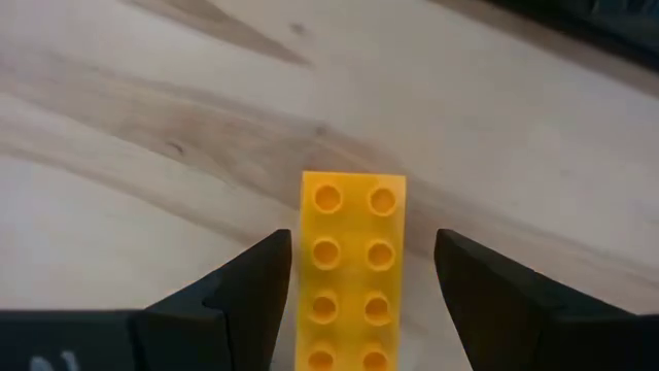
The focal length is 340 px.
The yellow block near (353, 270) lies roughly 10 mm from the fingertips.
